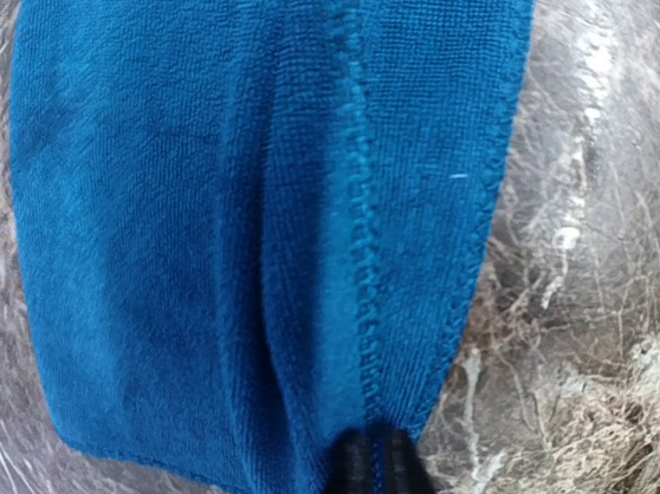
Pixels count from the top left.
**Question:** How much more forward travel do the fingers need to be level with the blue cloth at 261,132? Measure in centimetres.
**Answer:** It's 1.6 cm.

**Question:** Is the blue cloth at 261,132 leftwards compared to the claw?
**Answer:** Yes.

